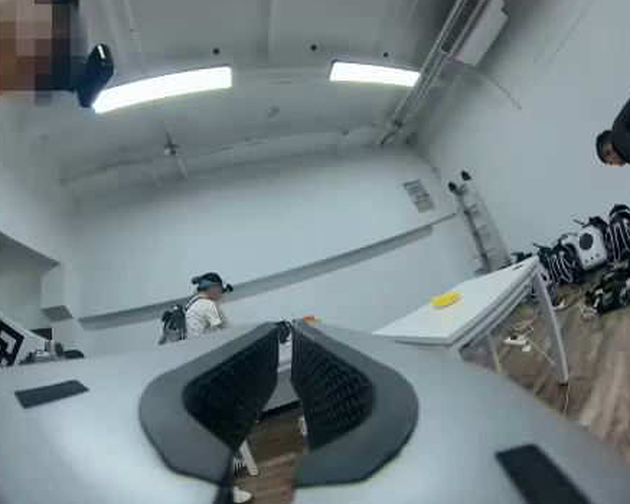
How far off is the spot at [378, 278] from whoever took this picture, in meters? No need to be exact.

2.9 meters

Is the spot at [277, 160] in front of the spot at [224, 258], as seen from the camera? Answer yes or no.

No

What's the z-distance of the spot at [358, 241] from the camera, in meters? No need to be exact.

2.8 meters

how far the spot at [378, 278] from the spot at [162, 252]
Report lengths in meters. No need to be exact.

2.7 meters

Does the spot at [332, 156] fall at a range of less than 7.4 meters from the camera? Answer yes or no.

Yes

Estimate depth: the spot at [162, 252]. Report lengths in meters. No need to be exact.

2.2 meters

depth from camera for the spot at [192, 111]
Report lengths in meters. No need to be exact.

1.9 meters

